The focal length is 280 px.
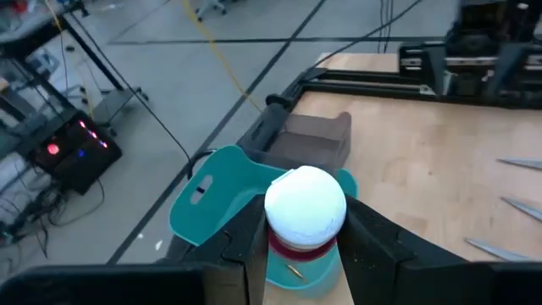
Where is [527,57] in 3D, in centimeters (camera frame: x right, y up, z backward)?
(29.4, 11.4, -31.5)

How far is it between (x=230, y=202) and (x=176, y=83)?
2662 mm

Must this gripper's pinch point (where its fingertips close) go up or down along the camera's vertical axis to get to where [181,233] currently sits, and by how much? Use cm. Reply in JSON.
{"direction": "down", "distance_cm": 10.2}

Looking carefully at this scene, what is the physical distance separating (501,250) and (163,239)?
1627 millimetres

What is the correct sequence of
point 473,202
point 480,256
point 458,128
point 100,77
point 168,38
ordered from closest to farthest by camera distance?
point 480,256 → point 473,202 → point 458,128 → point 100,77 → point 168,38

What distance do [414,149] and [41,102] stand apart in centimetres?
306.5

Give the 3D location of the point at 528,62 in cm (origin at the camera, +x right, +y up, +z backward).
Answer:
(29.9, 10.9, -31.8)

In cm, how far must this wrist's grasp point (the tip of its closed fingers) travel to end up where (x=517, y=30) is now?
40.0

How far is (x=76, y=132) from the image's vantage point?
2.054 m

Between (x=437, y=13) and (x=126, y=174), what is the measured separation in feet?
9.411

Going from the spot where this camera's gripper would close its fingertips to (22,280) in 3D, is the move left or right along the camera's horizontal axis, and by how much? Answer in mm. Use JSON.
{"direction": "left", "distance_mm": 43}

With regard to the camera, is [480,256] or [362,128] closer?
[480,256]

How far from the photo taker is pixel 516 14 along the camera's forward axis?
321 mm

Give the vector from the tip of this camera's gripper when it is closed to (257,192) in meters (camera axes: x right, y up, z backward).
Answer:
(-0.042, -0.057, -0.451)

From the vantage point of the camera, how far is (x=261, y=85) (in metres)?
2.361

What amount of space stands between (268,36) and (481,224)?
290.6cm

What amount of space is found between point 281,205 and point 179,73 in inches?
127.63

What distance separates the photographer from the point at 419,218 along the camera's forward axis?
0.438 m

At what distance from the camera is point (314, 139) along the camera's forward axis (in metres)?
0.608

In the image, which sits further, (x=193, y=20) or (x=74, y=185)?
(x=193, y=20)

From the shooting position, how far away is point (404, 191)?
47.4cm

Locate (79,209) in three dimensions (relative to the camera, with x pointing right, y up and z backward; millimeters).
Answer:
(-1461, -407, -2045)

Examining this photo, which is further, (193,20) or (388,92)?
(193,20)

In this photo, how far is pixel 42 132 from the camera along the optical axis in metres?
1.976

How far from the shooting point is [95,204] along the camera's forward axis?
2025mm

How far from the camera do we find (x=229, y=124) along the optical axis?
2.139 meters

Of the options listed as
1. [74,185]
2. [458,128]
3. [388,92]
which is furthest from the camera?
[74,185]
